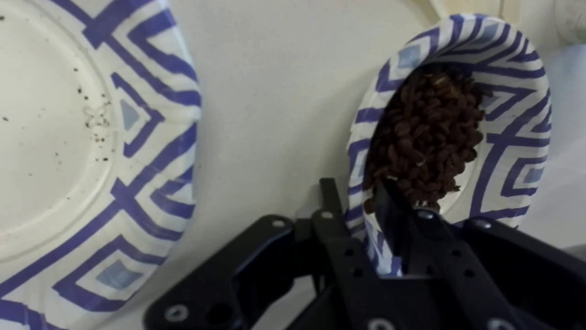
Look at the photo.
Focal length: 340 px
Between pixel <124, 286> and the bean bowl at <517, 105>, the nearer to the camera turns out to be pixel <124, 286>.
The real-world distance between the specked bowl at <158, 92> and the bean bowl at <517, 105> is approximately 7 inches.
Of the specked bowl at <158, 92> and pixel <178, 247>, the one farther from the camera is pixel <178, 247>.
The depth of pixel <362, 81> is 7 inches.
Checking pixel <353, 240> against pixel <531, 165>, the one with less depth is pixel <353, 240>.
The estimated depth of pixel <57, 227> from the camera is 5 inches.
